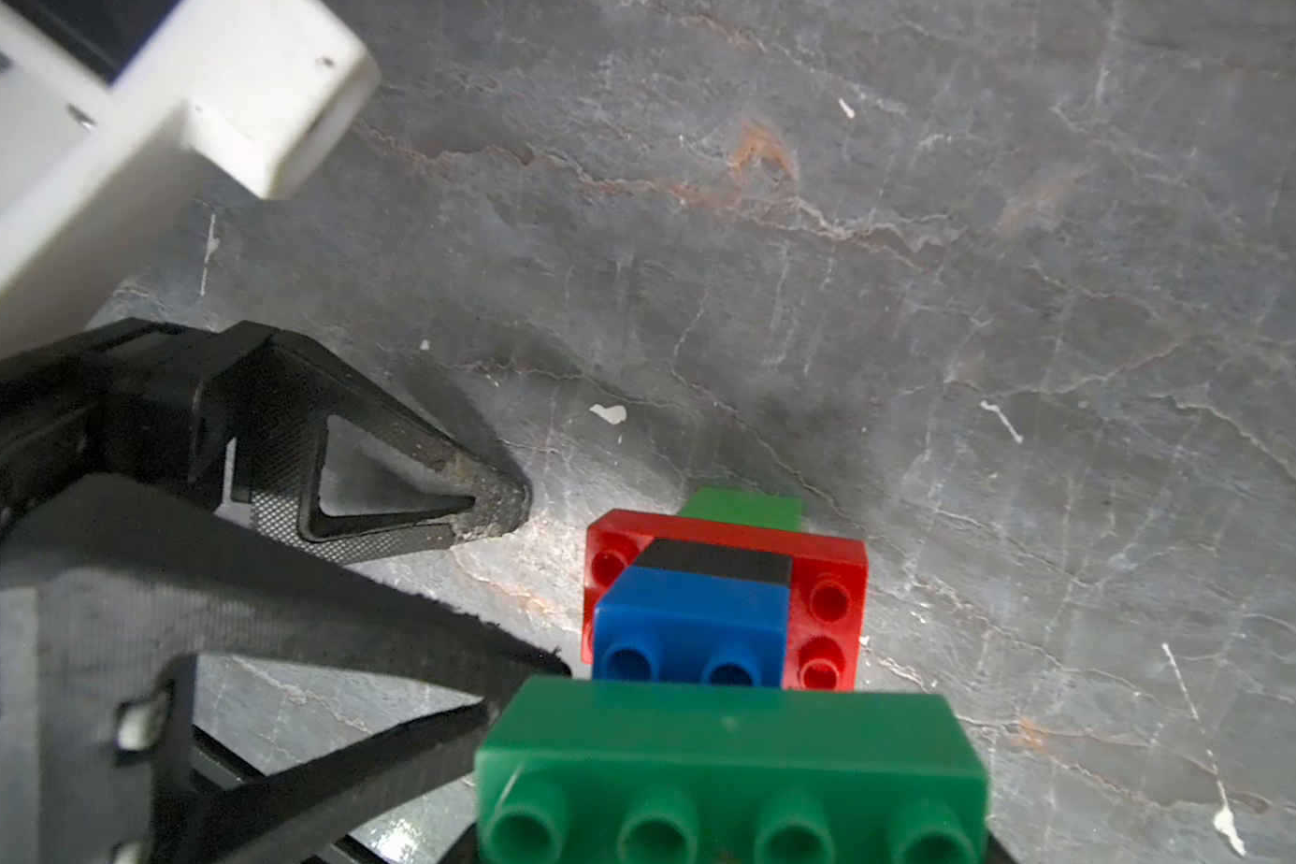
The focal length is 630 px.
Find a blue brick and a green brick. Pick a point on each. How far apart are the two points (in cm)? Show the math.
Blue brick: at (676, 626), depth: about 10.3 cm
Green brick: at (726, 836), depth: about 7.8 cm
Gap across the image: about 2.1 cm
Depth gap = 10.3 - 7.8 = 2.5 cm
Straight-line distance = sqrt(gap across the image^2 + depth gap^2) = sqrt(2.1^2 + 2.5^2) = 3.3 cm
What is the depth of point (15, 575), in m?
0.068
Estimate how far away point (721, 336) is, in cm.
18.8
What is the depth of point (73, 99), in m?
0.091
